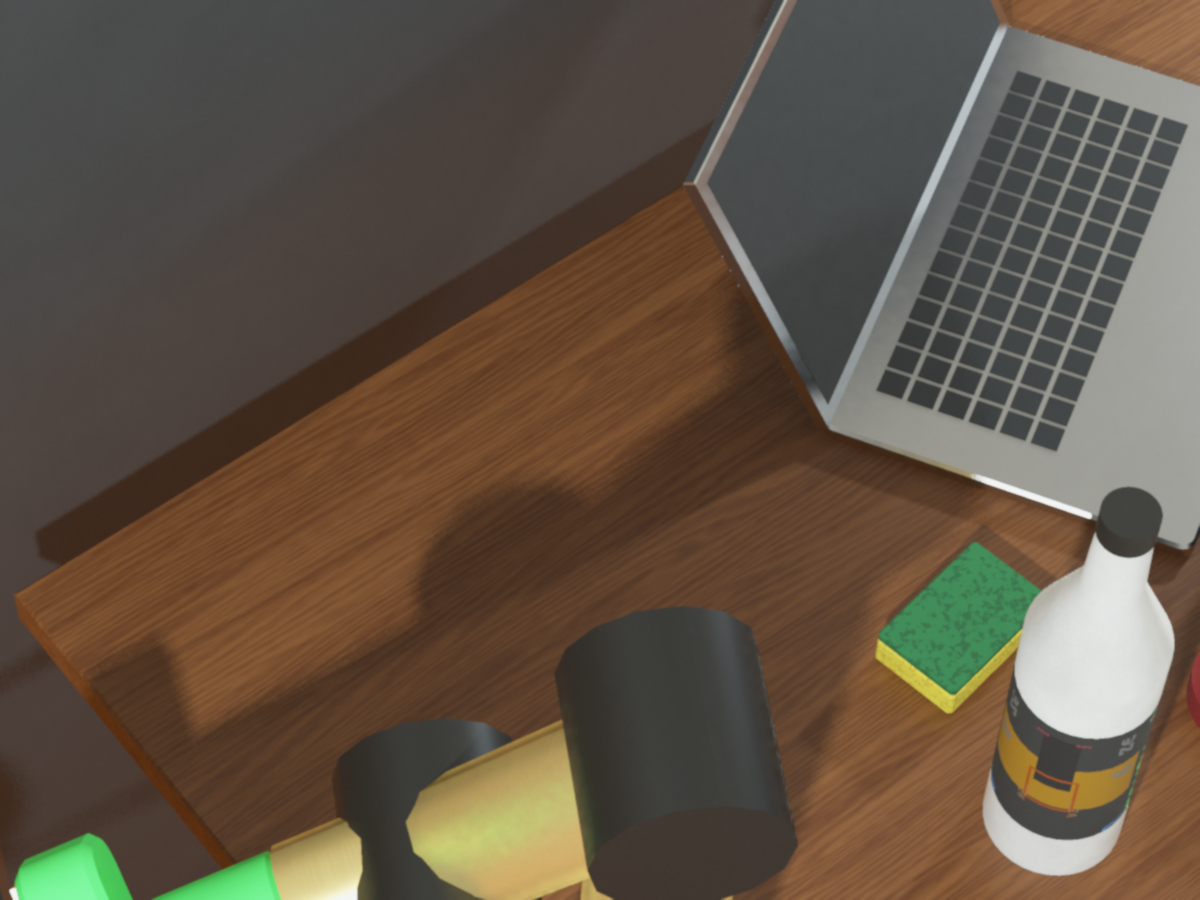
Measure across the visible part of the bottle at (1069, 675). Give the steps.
True size ≈ 7.5 cm
Edge pixels: (1014, 663), (1160, 697)
Size in the image = sqrt((1160 - 1014)^2 + (697 - 663)^2) = 150 px
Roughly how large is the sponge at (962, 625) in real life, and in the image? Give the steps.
True size ≈ 8.9 cm
Edge pixels: (906, 681), (1016, 572)
Size in the image = sqrt((1016 - 906)^2 + (681 - 572)^2) = 155 px
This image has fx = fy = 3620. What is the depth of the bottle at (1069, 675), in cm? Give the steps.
Depth = focal length * true size / size in the image = 3620 * 7.5 / 150 = 181.0 cm
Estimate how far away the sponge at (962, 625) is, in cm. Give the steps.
Depth = focal length * true size / size in the image = 3620 * 8.9 / 155 = 207.9 cm
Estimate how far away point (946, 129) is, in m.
2.209
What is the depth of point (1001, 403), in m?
2.111
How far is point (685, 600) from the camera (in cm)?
204.6
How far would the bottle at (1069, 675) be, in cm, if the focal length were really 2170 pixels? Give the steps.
Depth = focal length * true size / size in the image = 2170 * 7.5 / 150 = 108.5 cm
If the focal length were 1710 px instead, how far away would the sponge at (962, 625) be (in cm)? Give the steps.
Depth = focal length * true size / size in the image = 1710 * 8.9 / 155 = 98.2 cm
